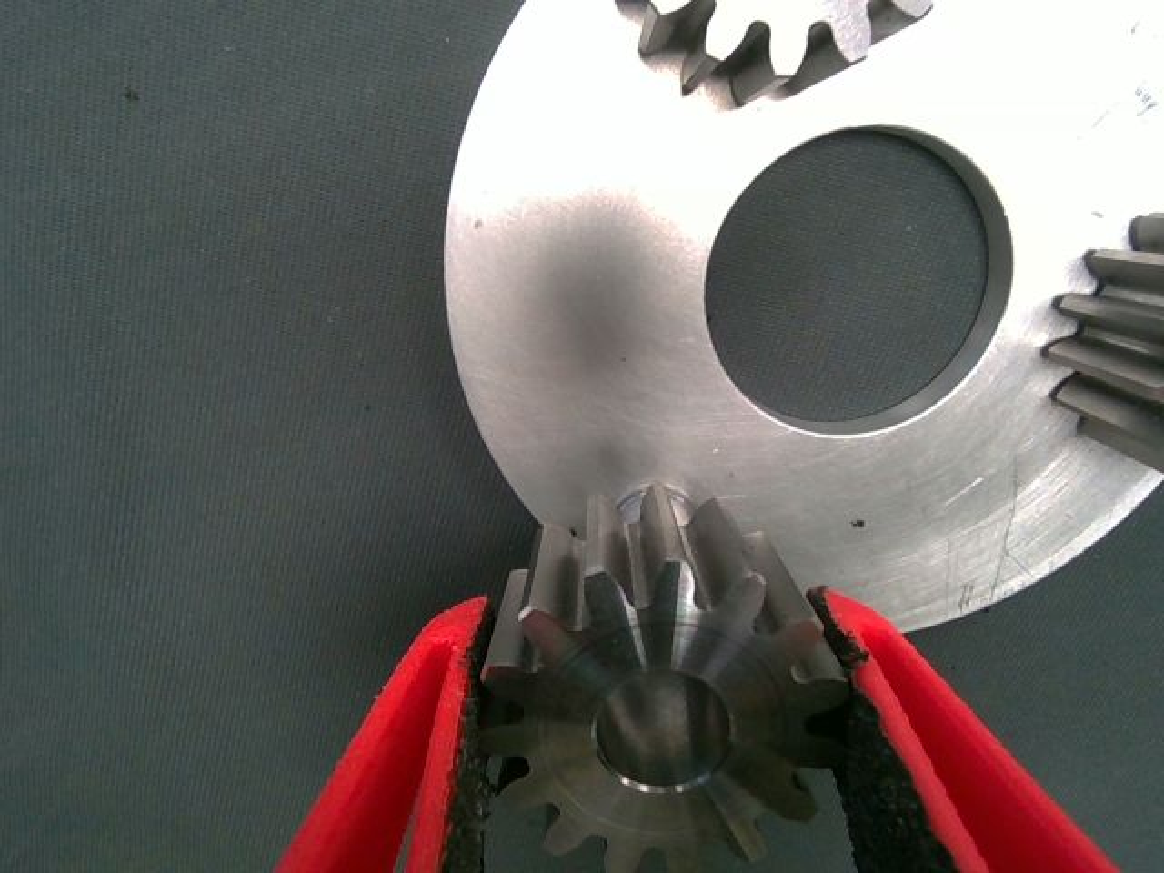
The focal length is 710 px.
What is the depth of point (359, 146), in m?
0.110
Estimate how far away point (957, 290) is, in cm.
11.6
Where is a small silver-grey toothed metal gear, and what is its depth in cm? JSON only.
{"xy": [661, 653], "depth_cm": 7.7}
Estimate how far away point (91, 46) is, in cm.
10.6
